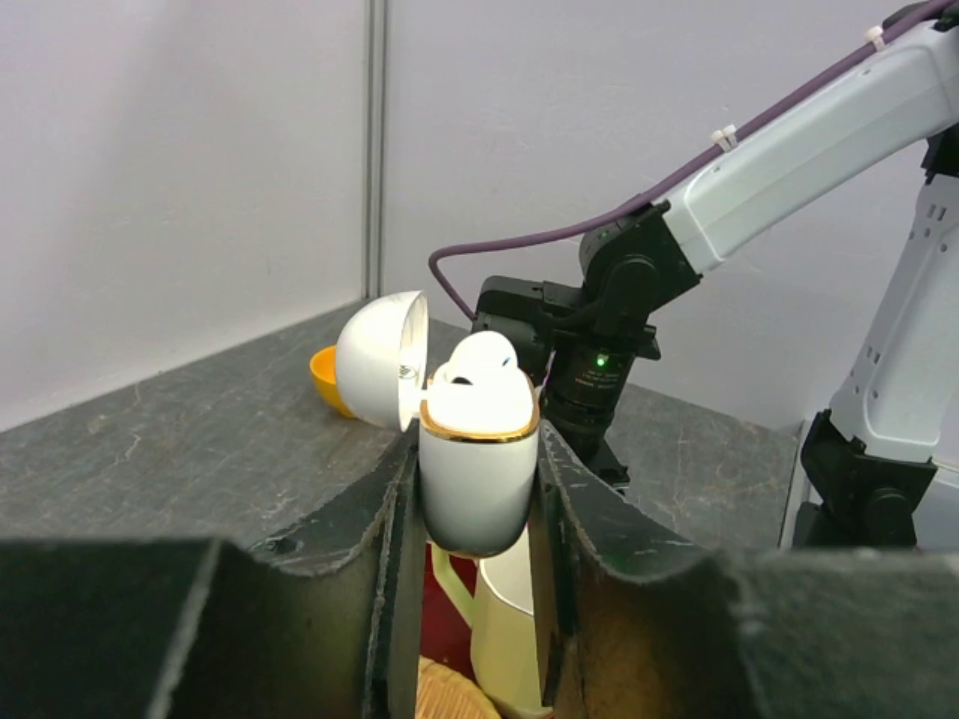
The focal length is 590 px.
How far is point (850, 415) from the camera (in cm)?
43.9
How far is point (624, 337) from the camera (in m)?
0.40
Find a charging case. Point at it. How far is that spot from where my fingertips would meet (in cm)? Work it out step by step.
Where the fingertips would meet: at (481, 435), depth ≈ 14.9 cm
Charging case: at (477, 433), depth ≈ 10.3 cm
Ahead = object depth − fingertip depth = 10.3 − 14.9 = -4.6 cm
Right of the fingertips ≈ 0.0 cm
Down from the fingertips ≈ -0.6 cm
Straight-line distance = √(ahead² + right² + down²) = √((-4.6)² + 0.0² + (-0.6)²) = 4.6 cm
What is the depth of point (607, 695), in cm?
6.2
